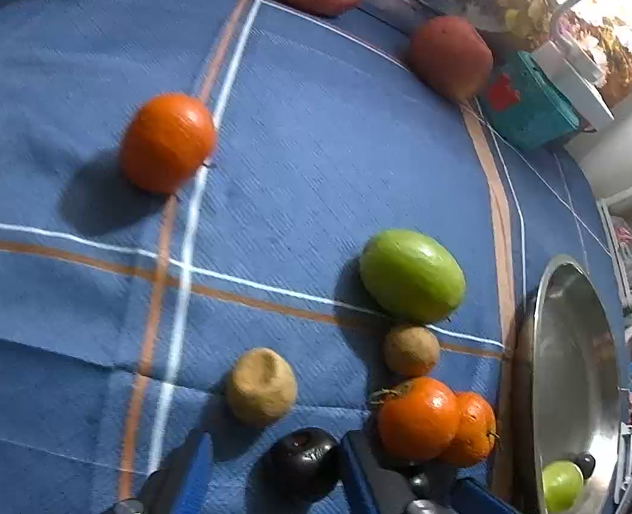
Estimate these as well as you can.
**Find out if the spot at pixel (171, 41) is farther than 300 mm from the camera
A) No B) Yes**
A) No

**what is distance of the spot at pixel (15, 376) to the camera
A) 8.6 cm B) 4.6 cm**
A) 8.6 cm

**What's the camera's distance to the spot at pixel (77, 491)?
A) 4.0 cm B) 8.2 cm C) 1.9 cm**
B) 8.2 cm

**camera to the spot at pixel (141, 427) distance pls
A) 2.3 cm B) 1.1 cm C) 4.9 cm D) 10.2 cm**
D) 10.2 cm

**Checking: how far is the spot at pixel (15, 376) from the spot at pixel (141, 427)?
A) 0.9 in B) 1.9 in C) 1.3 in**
B) 1.9 in

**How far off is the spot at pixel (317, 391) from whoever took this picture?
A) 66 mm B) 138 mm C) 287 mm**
B) 138 mm

